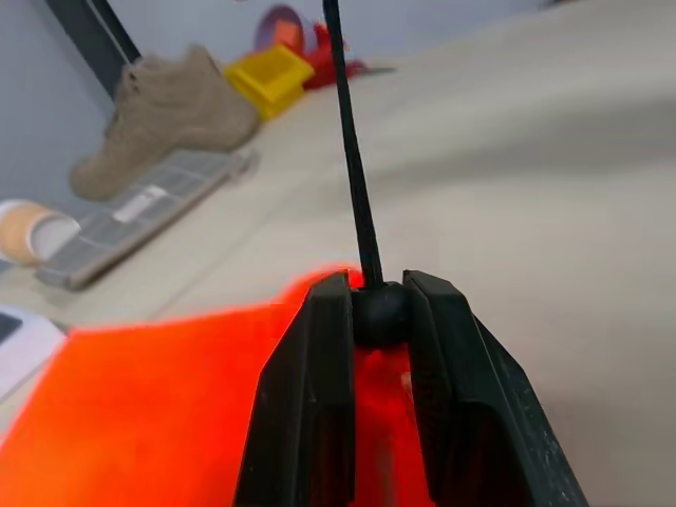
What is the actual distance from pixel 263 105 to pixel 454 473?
0.565 m

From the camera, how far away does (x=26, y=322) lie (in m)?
0.281

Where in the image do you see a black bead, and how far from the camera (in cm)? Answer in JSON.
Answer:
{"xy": [378, 313], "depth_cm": 8.8}

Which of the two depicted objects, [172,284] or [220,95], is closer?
[172,284]

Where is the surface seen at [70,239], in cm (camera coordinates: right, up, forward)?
(-26.8, 1.4, 42.1)

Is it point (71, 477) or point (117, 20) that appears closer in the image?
point (71, 477)

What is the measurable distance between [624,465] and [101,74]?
1007 mm

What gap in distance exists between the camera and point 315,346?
7.0 cm

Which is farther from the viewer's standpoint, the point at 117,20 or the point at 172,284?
the point at 117,20

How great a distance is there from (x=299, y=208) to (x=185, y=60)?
1.010 feet

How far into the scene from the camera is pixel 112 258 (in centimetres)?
36.5

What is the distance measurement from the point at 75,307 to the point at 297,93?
0.428 meters

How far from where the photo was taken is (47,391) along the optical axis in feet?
0.580

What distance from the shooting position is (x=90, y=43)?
2.638 feet

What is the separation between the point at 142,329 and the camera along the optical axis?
0.184 metres

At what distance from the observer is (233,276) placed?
26.5 cm

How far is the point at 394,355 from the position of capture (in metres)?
0.106

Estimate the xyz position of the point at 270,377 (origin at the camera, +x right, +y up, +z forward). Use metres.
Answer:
(-0.010, -0.020, 0.068)
